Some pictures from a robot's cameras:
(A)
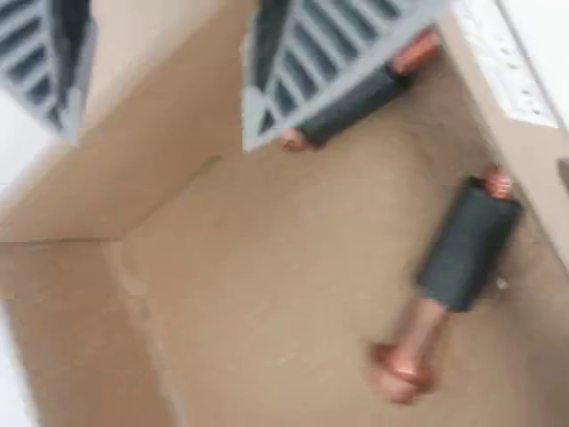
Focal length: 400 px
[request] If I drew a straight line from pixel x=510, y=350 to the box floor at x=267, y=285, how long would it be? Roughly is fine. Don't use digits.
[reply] four inches
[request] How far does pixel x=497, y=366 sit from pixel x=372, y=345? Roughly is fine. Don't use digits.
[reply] two inches
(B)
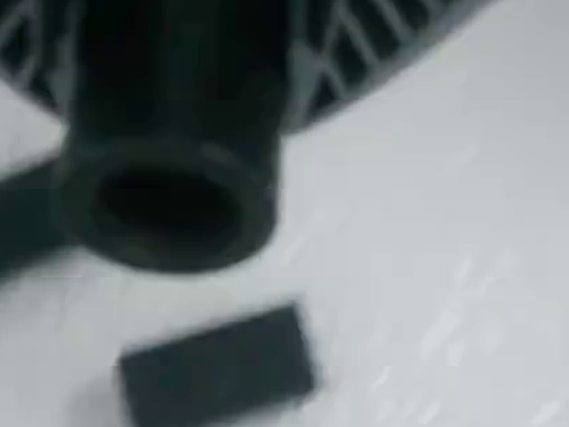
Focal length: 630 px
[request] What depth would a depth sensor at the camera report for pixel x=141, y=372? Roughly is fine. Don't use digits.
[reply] nine inches
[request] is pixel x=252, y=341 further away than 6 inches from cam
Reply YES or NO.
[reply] YES
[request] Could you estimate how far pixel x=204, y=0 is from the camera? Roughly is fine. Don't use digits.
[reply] three inches
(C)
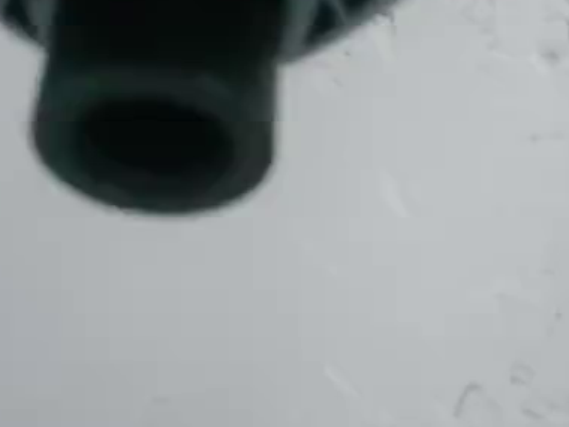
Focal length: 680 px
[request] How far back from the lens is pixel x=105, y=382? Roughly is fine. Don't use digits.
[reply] ten inches
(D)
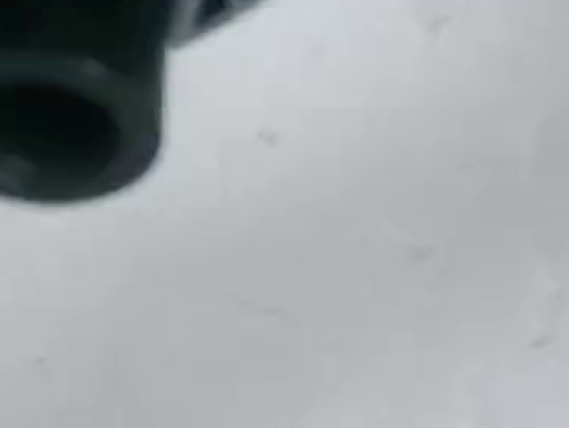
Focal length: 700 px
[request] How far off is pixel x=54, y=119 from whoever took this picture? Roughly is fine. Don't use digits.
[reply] two inches
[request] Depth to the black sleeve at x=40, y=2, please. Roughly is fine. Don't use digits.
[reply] two inches
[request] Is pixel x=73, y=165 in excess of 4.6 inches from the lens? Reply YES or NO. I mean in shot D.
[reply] NO
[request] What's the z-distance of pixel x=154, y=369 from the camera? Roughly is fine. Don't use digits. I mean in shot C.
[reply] ten inches
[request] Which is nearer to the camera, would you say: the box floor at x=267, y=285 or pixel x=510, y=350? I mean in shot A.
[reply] pixel x=510, y=350
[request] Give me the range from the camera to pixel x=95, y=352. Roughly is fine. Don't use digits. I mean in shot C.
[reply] ten inches
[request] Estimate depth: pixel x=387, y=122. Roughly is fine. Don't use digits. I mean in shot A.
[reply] seven inches
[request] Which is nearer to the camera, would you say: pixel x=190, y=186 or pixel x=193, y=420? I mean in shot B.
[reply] pixel x=190, y=186
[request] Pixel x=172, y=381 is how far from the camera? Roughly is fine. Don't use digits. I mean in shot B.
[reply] nine inches
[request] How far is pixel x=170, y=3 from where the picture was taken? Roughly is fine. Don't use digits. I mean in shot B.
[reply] three inches
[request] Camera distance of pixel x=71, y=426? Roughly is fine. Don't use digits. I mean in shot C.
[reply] ten inches
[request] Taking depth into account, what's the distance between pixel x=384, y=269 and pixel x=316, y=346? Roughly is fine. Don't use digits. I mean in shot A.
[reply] two inches
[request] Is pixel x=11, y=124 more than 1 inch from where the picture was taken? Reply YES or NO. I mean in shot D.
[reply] YES
